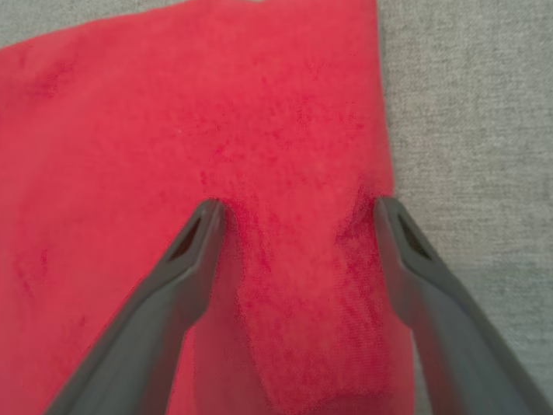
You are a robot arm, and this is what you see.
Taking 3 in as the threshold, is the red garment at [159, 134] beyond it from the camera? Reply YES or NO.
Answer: YES
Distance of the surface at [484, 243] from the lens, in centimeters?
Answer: Approx. 10.7 cm
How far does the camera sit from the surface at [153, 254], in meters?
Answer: Approx. 0.136 m
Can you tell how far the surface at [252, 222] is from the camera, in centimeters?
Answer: Approx. 12.9 cm
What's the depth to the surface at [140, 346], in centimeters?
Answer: Approx. 6.9 cm
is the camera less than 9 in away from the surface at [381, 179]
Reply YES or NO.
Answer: YES
